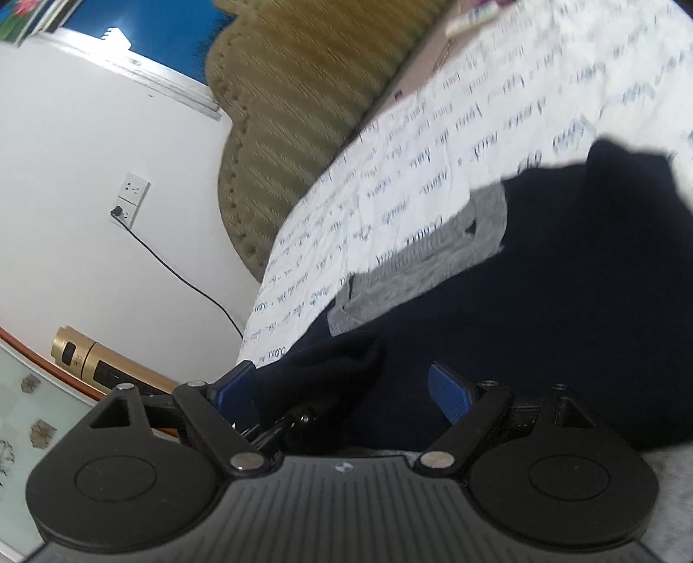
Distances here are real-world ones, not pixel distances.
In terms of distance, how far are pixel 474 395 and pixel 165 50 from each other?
1292 mm

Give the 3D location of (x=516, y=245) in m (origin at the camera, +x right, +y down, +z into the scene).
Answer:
(0.106, -0.028, 0.178)

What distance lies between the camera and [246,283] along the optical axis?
102.9 cm

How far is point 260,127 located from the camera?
0.863 metres

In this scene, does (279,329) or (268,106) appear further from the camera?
(268,106)

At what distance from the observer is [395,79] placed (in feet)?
2.973

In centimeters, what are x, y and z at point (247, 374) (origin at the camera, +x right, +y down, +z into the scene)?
(-3.7, 3.2, 11.6)

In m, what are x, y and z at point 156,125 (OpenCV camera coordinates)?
(-0.616, -0.539, 0.823)

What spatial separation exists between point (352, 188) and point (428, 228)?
0.271 m

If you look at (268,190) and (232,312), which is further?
(232,312)

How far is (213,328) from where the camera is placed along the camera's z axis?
40.38 inches

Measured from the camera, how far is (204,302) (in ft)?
3.277

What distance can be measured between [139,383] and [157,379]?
0.217 ft

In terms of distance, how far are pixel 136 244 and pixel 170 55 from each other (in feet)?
2.238

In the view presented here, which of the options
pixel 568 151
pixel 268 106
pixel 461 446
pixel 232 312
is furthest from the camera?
pixel 232 312

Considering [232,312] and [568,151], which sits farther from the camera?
[232,312]

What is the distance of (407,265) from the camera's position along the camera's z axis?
0.920 feet

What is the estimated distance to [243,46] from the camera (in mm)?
759

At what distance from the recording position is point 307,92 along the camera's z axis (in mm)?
858

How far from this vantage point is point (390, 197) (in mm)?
383

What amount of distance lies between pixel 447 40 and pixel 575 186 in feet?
2.757

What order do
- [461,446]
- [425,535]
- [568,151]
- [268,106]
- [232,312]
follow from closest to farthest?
[425,535], [461,446], [568,151], [268,106], [232,312]

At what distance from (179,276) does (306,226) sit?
21.81 inches
